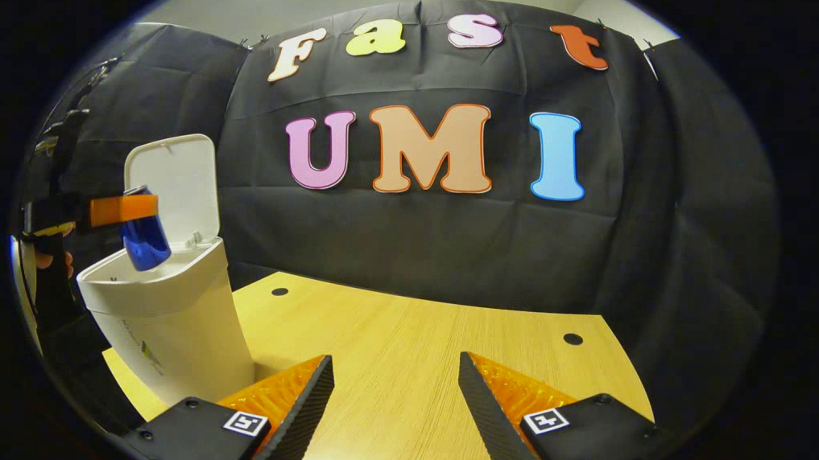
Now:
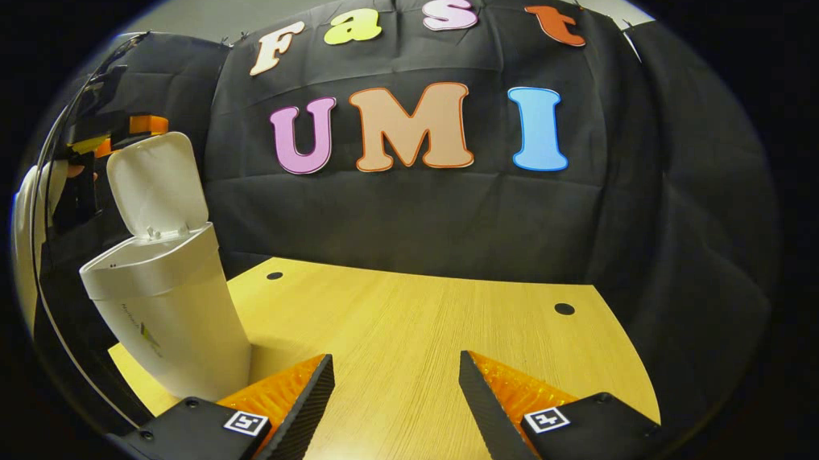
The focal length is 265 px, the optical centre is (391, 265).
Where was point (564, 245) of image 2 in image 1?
[574, 275]
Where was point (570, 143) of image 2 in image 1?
[588, 173]
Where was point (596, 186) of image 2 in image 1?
[610, 217]
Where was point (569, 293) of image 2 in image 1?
[578, 324]
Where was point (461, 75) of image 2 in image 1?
[484, 96]
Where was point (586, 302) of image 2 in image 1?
[594, 333]
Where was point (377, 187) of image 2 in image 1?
[392, 208]
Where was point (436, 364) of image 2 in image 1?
[446, 393]
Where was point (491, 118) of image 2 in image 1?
[511, 144]
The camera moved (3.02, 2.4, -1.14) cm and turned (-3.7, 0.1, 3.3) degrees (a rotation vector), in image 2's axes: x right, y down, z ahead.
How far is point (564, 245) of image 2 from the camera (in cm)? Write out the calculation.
In image 1: (574, 275)
Lens distortion: too large to triangulate
Estimated depth ≈ 63.5 cm
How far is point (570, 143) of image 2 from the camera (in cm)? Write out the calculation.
In image 1: (588, 173)
Lens distortion: too large to triangulate
Estimated depth ≈ 52.7 cm
